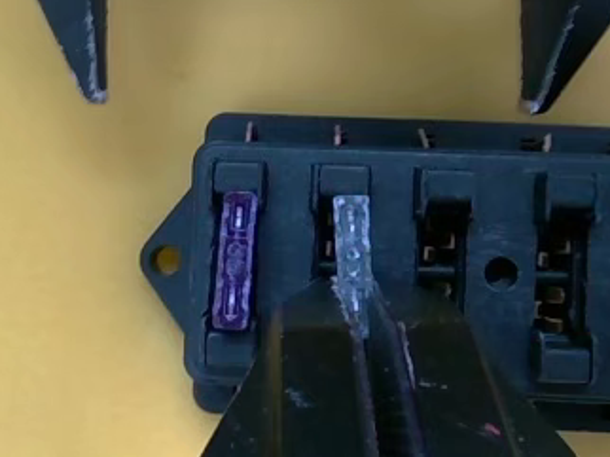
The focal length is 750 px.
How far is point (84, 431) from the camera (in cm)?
12.6
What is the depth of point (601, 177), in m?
0.104
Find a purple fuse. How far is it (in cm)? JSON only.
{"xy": [239, 213], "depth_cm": 10.3}
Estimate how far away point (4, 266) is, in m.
0.130
